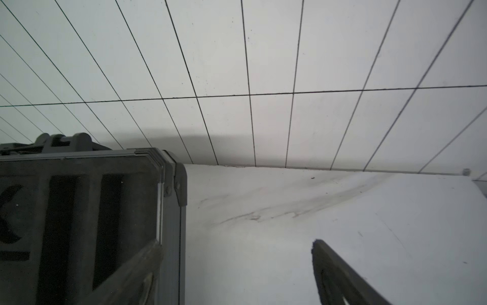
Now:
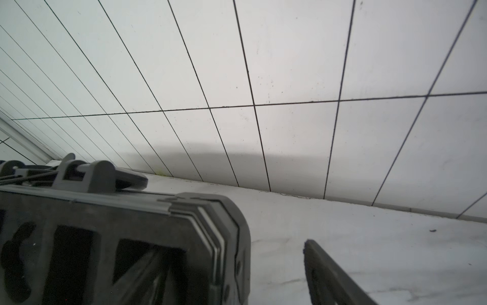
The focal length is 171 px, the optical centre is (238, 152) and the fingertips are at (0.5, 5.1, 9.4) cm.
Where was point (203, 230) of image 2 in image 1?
[154, 159]
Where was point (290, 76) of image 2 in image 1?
[218, 77]
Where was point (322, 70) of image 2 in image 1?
[236, 75]
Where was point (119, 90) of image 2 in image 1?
[77, 83]
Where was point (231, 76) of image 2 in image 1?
[177, 75]
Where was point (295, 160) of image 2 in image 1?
[231, 138]
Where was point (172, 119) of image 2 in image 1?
[130, 108]
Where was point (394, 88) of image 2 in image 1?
[276, 88]
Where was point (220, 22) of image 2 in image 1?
[165, 37]
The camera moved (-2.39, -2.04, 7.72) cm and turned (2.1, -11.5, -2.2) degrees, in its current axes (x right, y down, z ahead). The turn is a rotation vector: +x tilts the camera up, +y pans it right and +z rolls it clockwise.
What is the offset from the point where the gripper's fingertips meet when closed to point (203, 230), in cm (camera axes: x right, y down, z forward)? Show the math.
In image 1: (154, 159)
Lens distortion: small, but non-square pixels can throw off triangulation
Estimated depth ≈ 6.4 cm
Right of the camera ≈ -1.3 cm
Down from the camera ≈ 2.7 cm
From the fingertips = (right, down, depth) - fingertips = (-1.3, 2.7, 6.4) - (0.5, 5.1, 9.4) = (-1.8, -2.4, -3.0) cm
Between the fingers? no
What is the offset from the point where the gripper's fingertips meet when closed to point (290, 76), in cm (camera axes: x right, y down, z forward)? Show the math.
In image 1: (218, 77)
Lens distortion: small
Without the rotation = (218, 77) rotated by (-2.1, 11.5, 2.2) degrees = (255, 84)
Shift in x = 255 - 290 = -35 px
Pixels from centre = 255 - 238 = 17 px
Depth = (focal length · move right - pixels from centre · move ahead) / shift = (171 · (-2.39) - 17 · 7.72) / (-35) = (-408.69 - 131.24) / (-35) = -539.93 / (-35) = 15.4 cm
Right of the camera ≈ 4.7 cm
Down from the camera ≈ -6.4 cm
From the fingertips = (right, down, depth) - fingertips = (4.7, -6.4, 15.4) - (0.5, 5.1, 9.4) = (4.2, -11.5, 6.0) cm
Between the fingers? no
